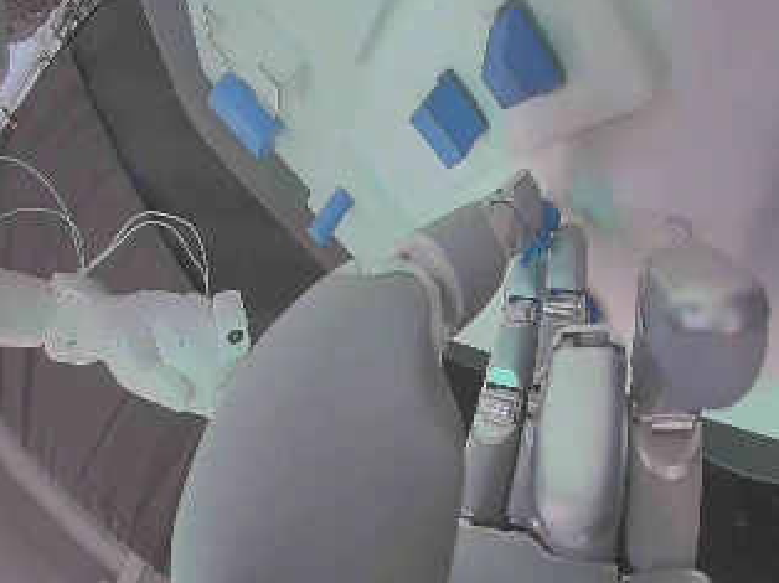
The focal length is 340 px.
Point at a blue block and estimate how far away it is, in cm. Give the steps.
Location: (519, 60)
Edges: (494, 26), (537, 96)
Apparent size = √((537 − 494)² + (96 − 26)²) = 82 px
True size ≈ 1.9 cm
Distance from the camera = focal length × true size / apparent size = 340 × 1.9 / 82 = 7.9 cm
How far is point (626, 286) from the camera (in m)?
0.133
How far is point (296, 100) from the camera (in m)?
0.207
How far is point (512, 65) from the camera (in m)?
0.077
